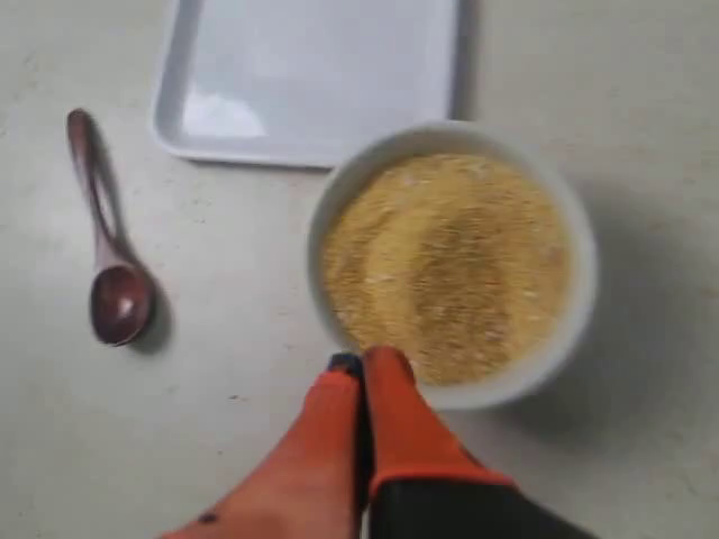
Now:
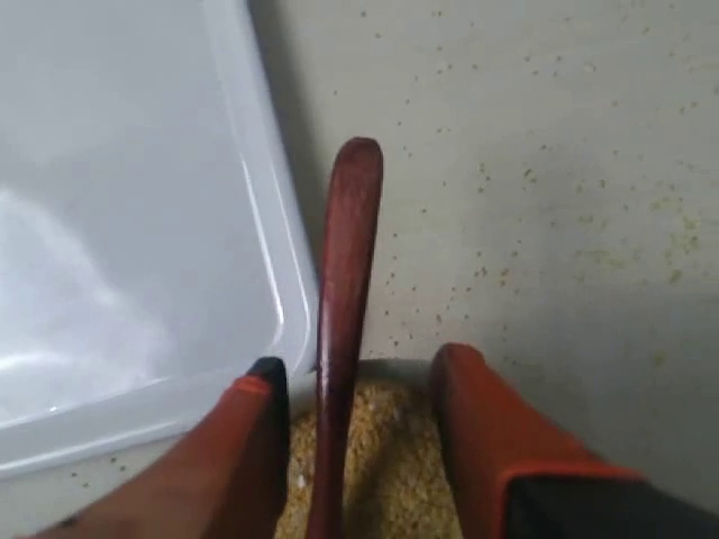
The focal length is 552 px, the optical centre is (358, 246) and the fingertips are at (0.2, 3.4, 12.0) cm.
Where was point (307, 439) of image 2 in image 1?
[427, 166]
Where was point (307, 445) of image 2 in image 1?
[427, 168]
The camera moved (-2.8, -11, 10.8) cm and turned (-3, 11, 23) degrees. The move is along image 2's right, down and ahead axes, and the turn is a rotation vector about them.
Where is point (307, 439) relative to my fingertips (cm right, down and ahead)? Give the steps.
Match in image 1: (427, 166)
Lens distortion: small
Without the rotation = (427, 166) rotated by (3, -11, -23) degrees = (281, 137)
Disparity in y = 137 - 439 = -302 px
Pixels from centre = 137 - 246 = -109 px
Depth = (focal length * move down - pixels from centre * move ahead) / disparity = (552 * (-11) - (-109) * 10.8) / (-302) = (-6072 - (-1177.2)) / (-302) = -4894.8 / (-302) = 16.2 cm
Right of the camera = (x - centre x) * depth / focal length = (307 - 358) * 16.2 / 552 = -1.5 cm
Down from the camera = (y - centre y) * depth / focal length = (439 - 246) * 16.2 / 552 = 5.7 cm
From the fingertips = (right, down, depth) - fingertips = (-1.5, 5.7, 16.2) - (0.2, 3.4, 12.0) = (-1.7, 2.3, 4.2) cm
Is that point where the fingertips would close? no
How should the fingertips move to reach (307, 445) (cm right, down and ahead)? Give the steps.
Match in image 1: (427, 168)
Lens distortion: small
Without the rotation = (427, 168) rotated by (3, -11, -23) degrees = (281, 139)
Disparity in y = 139 - 445 = -306 px
Pixels from centre = 139 - 246 = -107 px
Depth = (focal length * move down - pixels from centre * move ahead) / disparity = (552 * (-11) - (-107) * 10.8) / (-306) = (-6072 - (-1155.6)) / (-306) = -4916.4 / (-306) = 16.1 cm
Right of the camera = (x - centre x) * depth / focal length = (307 - 358) * 16.1 / 552 = -1.5 cm
Down from the camera = (y - centre y) * depth / focal length = (445 - 246) * 16.1 / 552 = 5.8 cm
From the fingertips = (right, down, depth) - fingertips = (-1.5, 5.8, 16.1) - (0.2, 3.4, 12.0) = (-1.7, 2.4, 4.1) cm
Is that point where the fingertips would close? no
